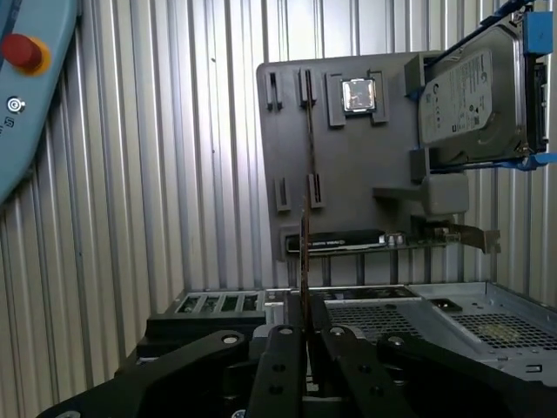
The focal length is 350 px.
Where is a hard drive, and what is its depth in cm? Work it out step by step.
Location: (480, 113)
Endpoints: (474, 38), (488, 161)
Apparent span = √((488 − 474)² + (161 − 38)²) = 124 px
True span ≈ 9.8 cm
Distance from the camera = focal length × true span / apparent span = 350 × 9.8 / 124 = 27.7 cm
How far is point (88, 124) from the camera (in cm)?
37.0
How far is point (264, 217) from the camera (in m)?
0.384
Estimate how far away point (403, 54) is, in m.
0.364
